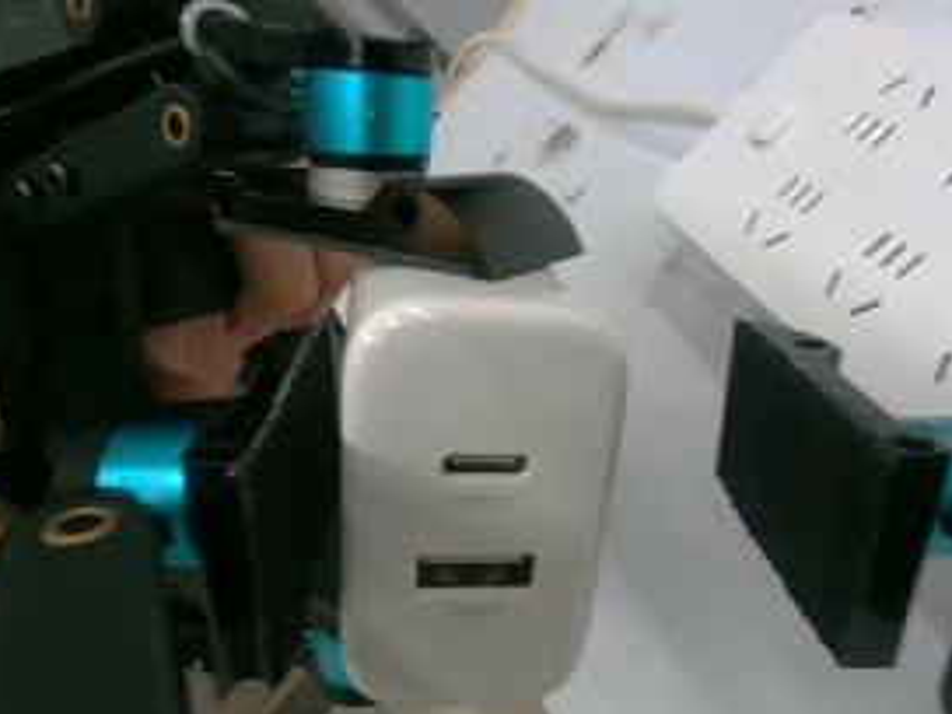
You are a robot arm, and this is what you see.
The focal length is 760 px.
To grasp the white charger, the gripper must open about 2.6cm.
